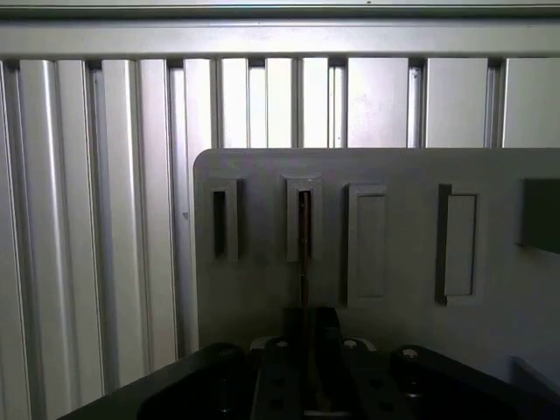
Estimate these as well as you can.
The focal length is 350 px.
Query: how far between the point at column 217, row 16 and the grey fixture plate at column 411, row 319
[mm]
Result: It comes to 179 mm.
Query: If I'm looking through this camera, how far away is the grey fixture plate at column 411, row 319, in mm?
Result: I'd estimate 173 mm.
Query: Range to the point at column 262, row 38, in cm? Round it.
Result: Approximately 17 cm.
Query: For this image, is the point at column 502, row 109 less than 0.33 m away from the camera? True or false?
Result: True.
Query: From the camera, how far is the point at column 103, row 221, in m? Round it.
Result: Looks like 0.18 m.
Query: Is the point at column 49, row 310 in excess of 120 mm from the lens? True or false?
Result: True.
